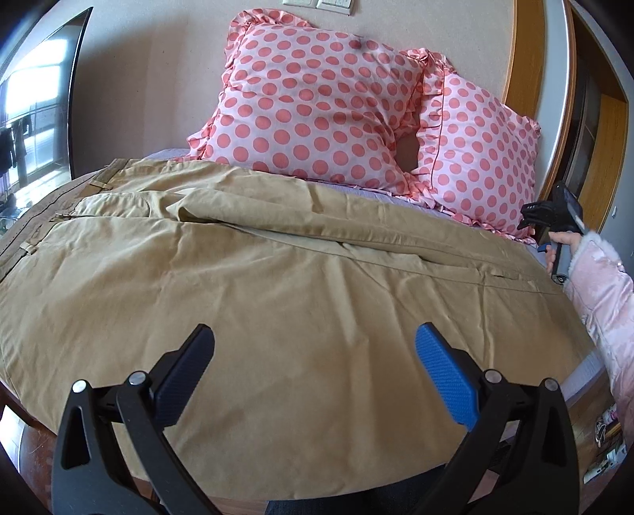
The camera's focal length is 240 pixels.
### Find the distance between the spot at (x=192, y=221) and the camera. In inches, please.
8.6 inches

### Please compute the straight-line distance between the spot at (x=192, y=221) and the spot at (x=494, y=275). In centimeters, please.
39.6 centimeters

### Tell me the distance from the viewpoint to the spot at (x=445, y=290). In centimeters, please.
23.2 centimeters

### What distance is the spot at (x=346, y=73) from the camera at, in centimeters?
38.8 centimeters

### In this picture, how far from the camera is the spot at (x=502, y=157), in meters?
0.406 meters

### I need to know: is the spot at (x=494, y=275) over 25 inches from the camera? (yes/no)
no

